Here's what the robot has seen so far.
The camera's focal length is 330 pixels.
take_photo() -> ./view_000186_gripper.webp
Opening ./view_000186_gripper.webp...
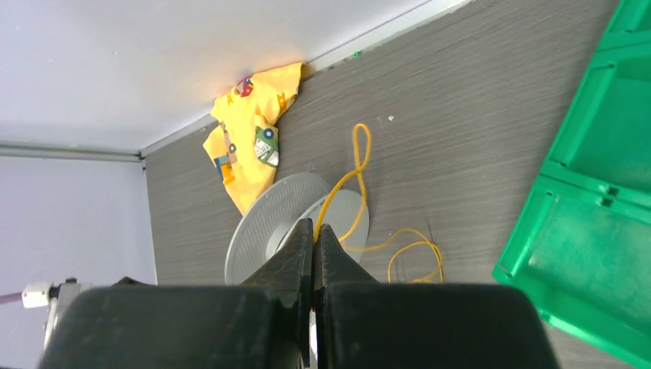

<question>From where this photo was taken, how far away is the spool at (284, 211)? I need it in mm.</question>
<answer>417</answer>
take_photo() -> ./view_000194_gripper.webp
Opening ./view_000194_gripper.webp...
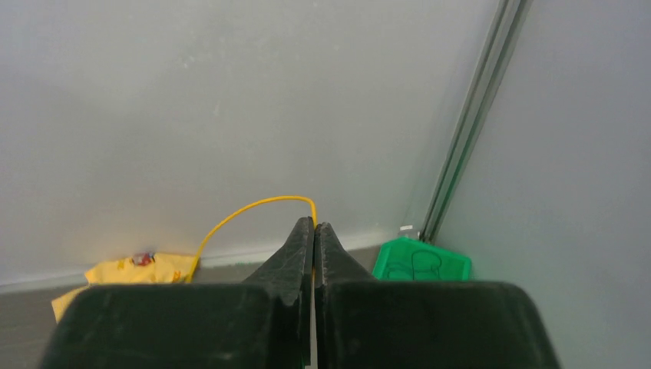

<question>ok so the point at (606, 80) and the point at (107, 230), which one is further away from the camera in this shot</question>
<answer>point at (107, 230)</answer>
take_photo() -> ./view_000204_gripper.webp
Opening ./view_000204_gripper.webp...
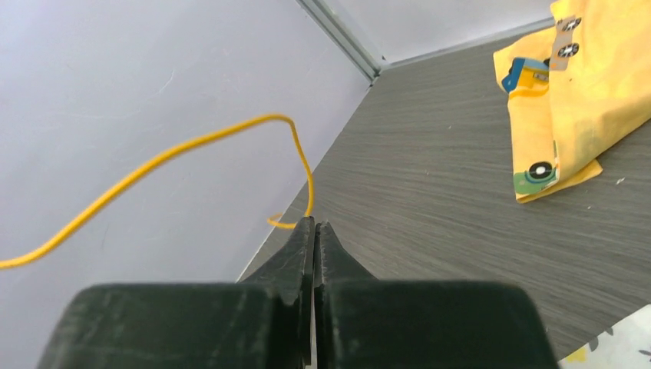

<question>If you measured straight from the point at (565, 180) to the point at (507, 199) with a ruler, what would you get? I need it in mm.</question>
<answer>49</answer>
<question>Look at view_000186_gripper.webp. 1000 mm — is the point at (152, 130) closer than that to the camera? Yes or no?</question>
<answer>Yes</answer>
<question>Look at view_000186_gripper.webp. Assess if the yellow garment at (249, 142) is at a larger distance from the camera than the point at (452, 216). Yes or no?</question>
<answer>Yes</answer>
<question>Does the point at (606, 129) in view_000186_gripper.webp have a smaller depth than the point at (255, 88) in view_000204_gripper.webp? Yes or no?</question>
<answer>Yes</answer>
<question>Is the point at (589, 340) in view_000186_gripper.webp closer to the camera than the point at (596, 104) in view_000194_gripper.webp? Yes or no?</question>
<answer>Yes</answer>
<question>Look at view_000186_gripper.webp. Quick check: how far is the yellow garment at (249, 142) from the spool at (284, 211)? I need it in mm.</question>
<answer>245</answer>
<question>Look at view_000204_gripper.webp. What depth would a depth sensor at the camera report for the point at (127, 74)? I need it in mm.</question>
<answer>560</answer>
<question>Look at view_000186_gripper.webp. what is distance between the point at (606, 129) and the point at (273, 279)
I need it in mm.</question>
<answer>391</answer>
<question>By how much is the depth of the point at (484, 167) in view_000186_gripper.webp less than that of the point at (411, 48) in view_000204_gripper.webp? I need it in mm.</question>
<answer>239</answer>
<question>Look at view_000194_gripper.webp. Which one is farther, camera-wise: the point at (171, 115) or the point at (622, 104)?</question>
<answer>point at (171, 115)</answer>
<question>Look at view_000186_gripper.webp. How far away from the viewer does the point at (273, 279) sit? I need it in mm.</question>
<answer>82</answer>
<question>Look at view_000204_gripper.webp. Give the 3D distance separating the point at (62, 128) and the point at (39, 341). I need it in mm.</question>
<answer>365</answer>
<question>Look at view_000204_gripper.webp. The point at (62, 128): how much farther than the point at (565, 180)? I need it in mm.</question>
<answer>265</answer>
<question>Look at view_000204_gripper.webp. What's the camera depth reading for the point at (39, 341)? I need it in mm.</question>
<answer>562</answer>
